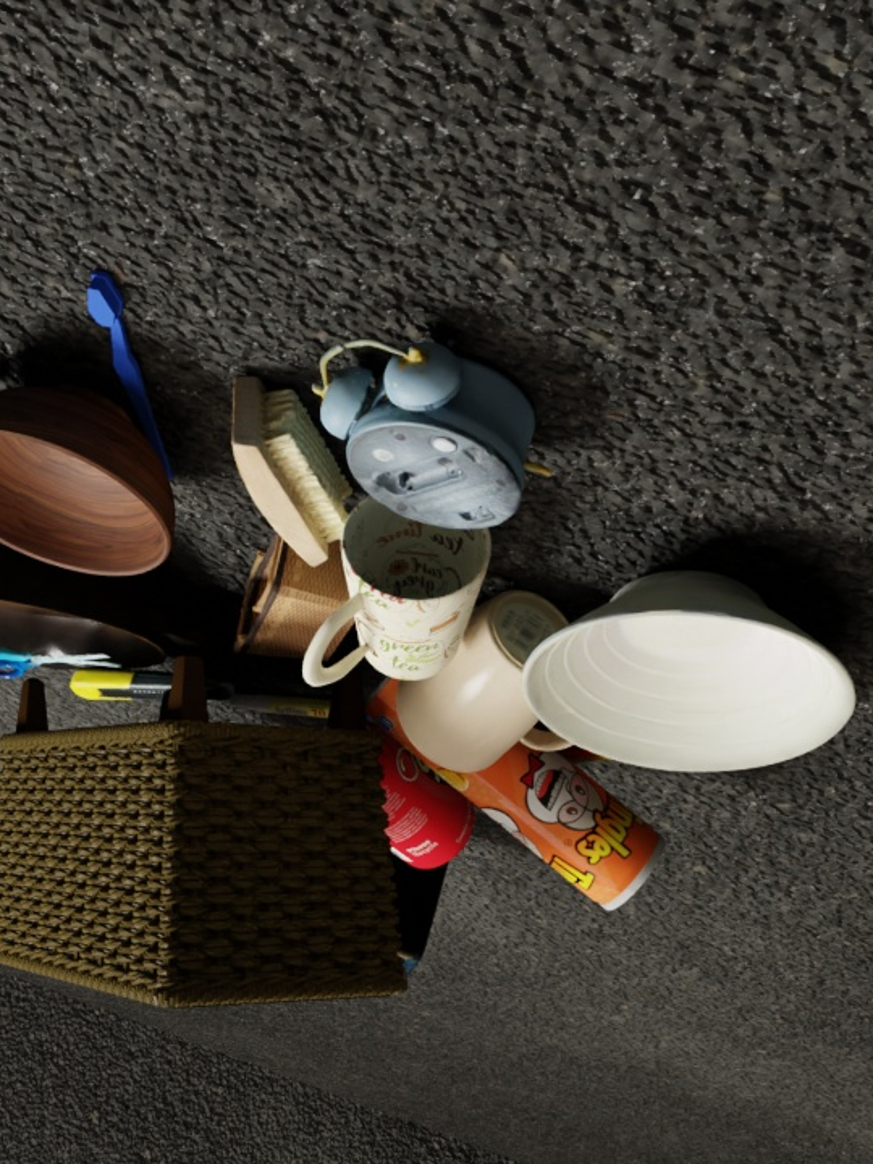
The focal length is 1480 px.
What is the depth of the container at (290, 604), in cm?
92.3
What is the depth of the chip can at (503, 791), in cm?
98.4
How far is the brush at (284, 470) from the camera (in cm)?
80.8
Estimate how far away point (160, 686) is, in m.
1.19
